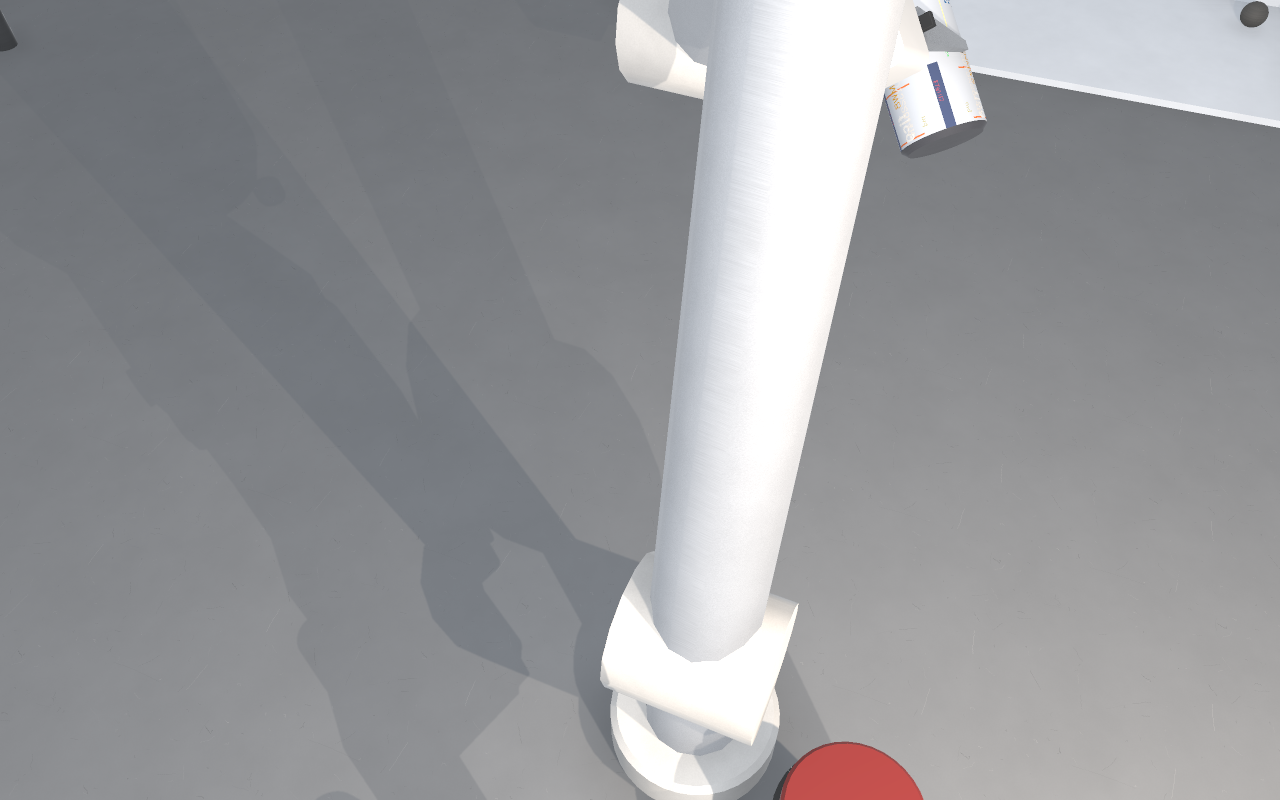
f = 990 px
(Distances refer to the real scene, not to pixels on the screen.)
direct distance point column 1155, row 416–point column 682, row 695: 0.528 meters
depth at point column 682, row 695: 0.530 meters
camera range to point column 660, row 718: 0.588 meters
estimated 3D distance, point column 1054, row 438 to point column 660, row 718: 0.430 meters
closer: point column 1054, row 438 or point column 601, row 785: Point column 601, row 785
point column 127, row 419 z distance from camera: 0.831 meters
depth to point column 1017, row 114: 1.123 meters
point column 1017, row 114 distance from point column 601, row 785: 0.881 meters
